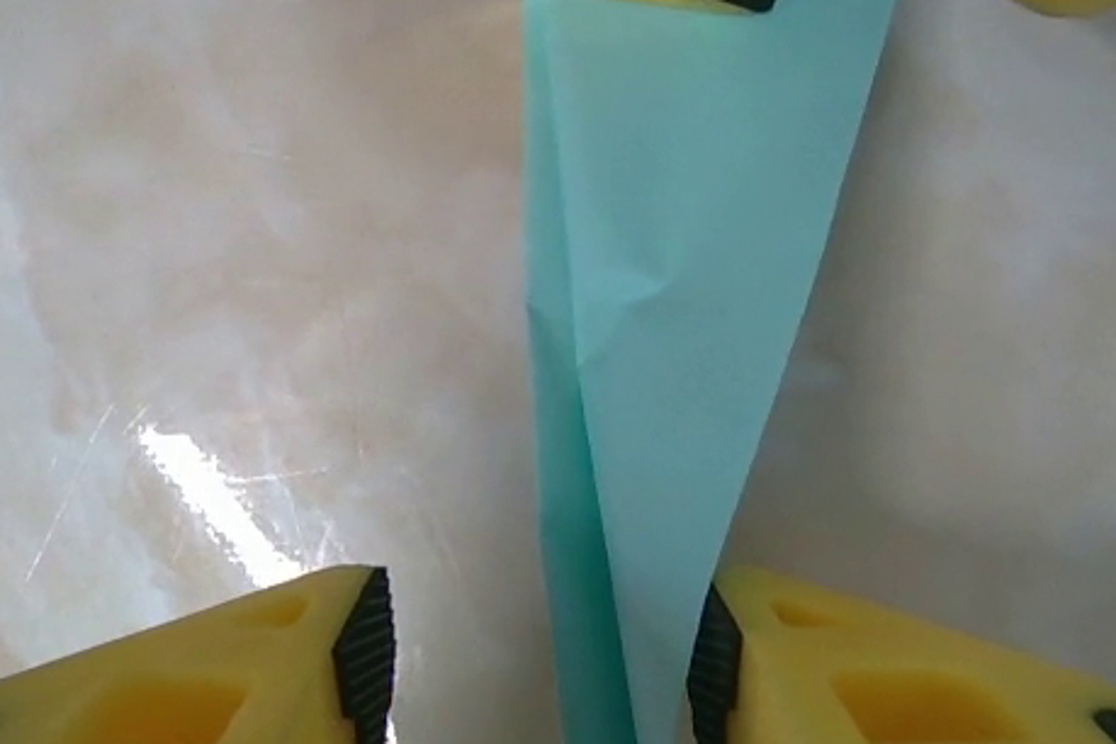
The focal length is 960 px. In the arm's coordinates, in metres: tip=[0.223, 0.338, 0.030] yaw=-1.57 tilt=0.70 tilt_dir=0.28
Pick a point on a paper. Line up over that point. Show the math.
Paper: pixel (694, 217)
Where the gripper would land: (581, 584)
Offset right in the image ≈ 0.015 m
Offset up in the image ≈ 0.044 m
Image right, in the arm's axes = (cos(yaw), sin(yaw)) = (cos(-1.57), sin(-1.57)) = (0.001, -1.000)
Image up, in the arm's axes = (-sin(yaw), cos(yaw)) = (1.000, 0.001)
Move = offset right × image right + offset up × image up = 0.015 × (0.001, -1.000) + 0.044 × (1.000, 0.001) = (0.044, -0.015) m
Target = tip + move = (0.223, 0.338) + (0.044, -0.015) = (0.267, 0.323) m
Length of the move = √(0.044² + (-0.015)²) = 0.046 m
Lined up to begin with (within 0.02 m)? 0.046 ≥ 0.02, so no
